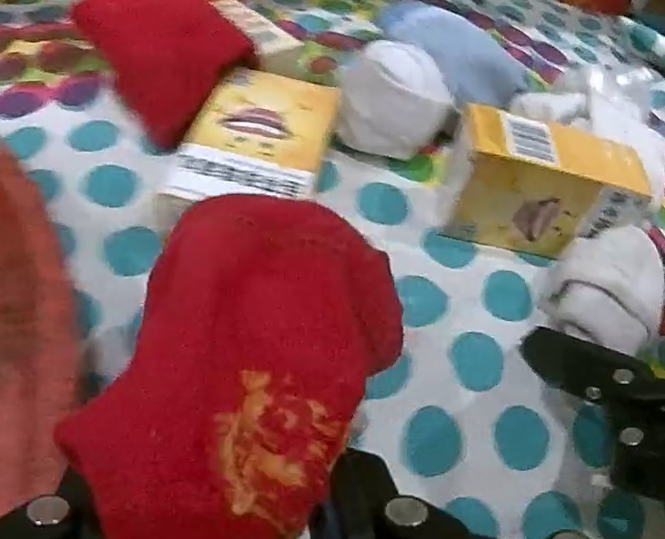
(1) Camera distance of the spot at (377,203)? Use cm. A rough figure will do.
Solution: 24 cm.
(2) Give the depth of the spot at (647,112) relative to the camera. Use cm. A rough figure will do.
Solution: 30 cm.
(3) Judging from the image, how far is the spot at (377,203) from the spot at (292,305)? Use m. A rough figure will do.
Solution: 0.15 m.
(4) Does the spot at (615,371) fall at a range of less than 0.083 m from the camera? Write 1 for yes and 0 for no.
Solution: 0
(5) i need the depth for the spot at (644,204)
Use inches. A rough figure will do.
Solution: 8 in.
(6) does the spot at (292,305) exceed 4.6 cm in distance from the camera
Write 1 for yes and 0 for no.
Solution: 1
